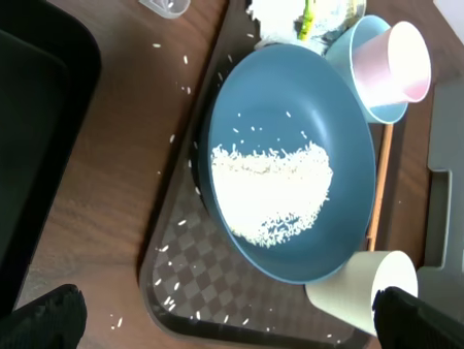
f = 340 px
Q1. Starting from the middle of the photo, should the arm slide right or left to touch the white cup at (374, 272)? Answer in JSON.
A1. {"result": "right"}

Q2. Panning which way, left or right, would carry the white cup out of view before it ever reaches the centre? Answer in JSON.
A2. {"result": "left"}

